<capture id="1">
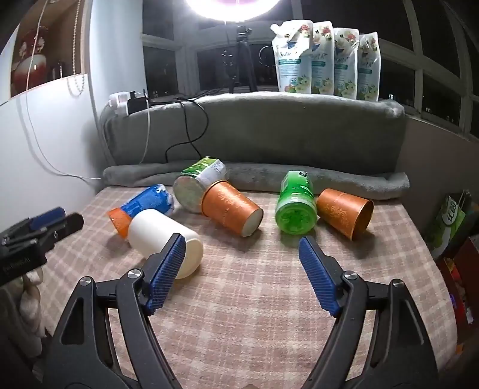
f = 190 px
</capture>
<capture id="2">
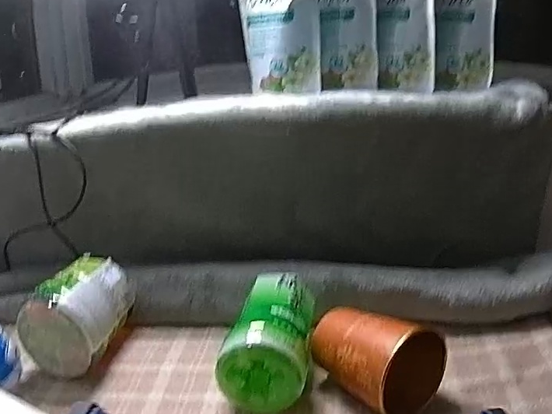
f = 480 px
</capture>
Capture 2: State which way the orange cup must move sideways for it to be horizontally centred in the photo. left
